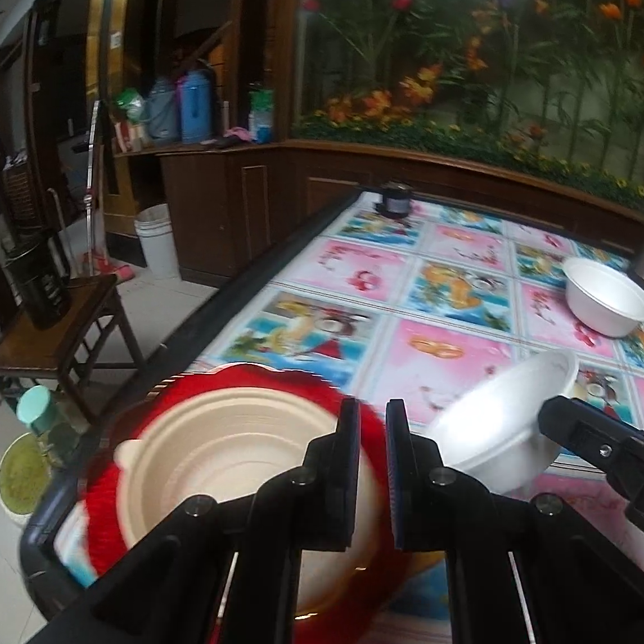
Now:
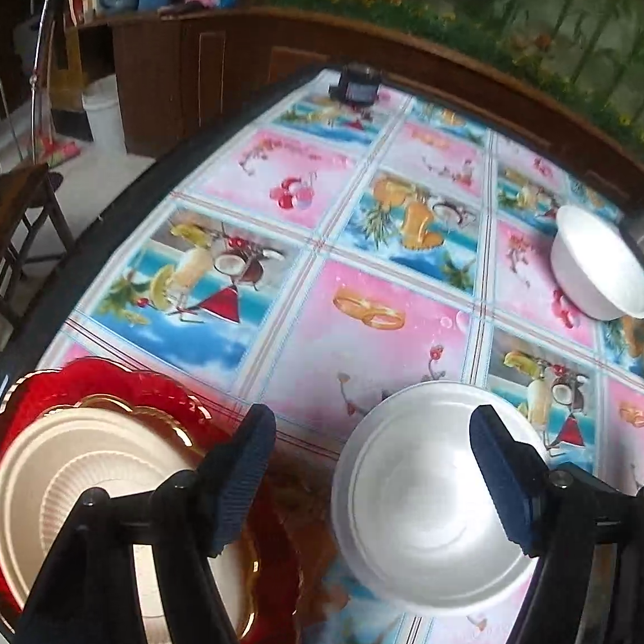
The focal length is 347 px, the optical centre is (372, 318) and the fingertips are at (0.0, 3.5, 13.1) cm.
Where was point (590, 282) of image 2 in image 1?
[598, 304]
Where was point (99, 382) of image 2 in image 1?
[251, 378]
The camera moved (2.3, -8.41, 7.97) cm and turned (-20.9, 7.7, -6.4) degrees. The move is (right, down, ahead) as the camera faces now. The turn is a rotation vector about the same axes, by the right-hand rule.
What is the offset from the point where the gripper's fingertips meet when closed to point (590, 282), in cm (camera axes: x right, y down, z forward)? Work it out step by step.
Match in image 1: (598, 304)
Lens distortion: too large to triangulate
Estimated depth ≈ 26.9 cm
Right of the camera ≈ 19.8 cm
Down from the camera ≈ -3.3 cm
From the fingertips = (right, down, depth) − fingertips = (19.8, -3.3, 26.9) − (0.0, 3.5, 13.1) = (19.8, -6.8, 13.8) cm
Between the fingers? no
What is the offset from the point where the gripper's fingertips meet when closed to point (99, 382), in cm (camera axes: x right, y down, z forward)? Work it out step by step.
Match in image 1: (251, 378)
Lens distortion: too large to triangulate
Estimated depth ≈ 13.7 cm
Right of the camera ≈ -14.2 cm
Down from the camera ≈ 3.3 cm
From the fingertips = (right, down, depth) − fingertips = (-14.2, 3.3, 13.7) − (0.0, 3.5, 13.1) = (-14.2, -0.2, 0.6) cm
Between the fingers? no
